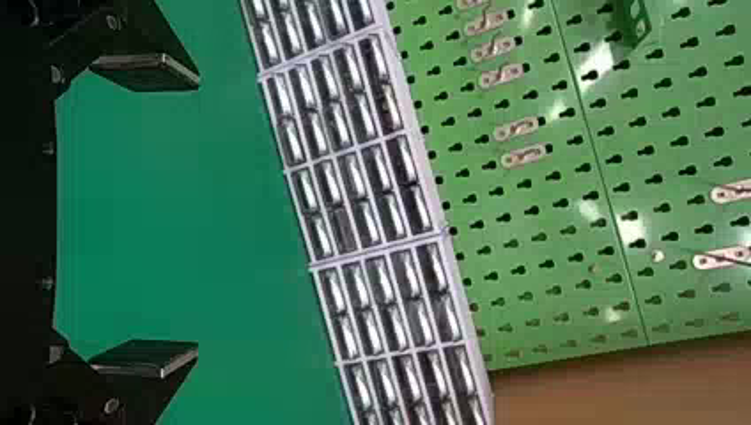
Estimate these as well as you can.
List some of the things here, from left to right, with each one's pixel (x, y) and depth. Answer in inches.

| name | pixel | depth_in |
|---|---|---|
| white grid tray | [358, 174] | 23.9 |
| green metal pegboard | [578, 147] | 26.0 |

